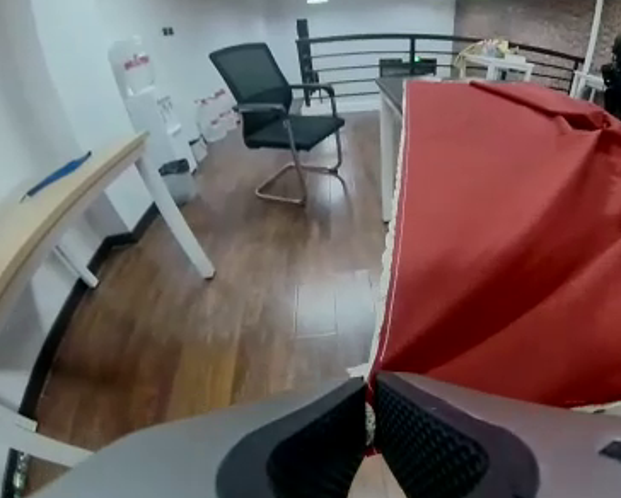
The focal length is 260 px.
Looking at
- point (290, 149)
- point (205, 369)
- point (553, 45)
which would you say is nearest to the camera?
point (205, 369)

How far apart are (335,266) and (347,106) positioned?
2717mm

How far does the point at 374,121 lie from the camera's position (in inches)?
106.75

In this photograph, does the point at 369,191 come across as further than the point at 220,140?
No

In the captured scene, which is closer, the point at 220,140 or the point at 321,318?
the point at 321,318

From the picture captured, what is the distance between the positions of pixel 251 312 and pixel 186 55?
10.268 ft

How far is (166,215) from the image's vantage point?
1.052 meters

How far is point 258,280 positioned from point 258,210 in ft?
1.993

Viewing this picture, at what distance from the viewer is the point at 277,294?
117.4 centimetres

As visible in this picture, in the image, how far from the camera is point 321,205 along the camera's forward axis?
1.620 m

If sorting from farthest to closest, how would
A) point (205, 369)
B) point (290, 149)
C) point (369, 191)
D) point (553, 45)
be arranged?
point (553, 45), point (369, 191), point (290, 149), point (205, 369)

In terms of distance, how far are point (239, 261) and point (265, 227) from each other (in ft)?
0.915

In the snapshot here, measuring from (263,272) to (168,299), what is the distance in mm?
522

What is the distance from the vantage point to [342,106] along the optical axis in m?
3.106

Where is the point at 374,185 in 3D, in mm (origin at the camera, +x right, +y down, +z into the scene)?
(429, -445, 1708)

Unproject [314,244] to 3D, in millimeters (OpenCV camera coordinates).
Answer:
(21, -22, 1368)

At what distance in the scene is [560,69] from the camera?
90.28 inches

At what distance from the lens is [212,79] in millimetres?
3157

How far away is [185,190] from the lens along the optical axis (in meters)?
1.953

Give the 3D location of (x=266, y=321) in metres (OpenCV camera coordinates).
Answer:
(-0.186, 0.301, 1.084)

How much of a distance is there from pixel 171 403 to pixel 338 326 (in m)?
0.730

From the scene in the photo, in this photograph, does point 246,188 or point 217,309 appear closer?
point 217,309

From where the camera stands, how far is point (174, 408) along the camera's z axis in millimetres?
893
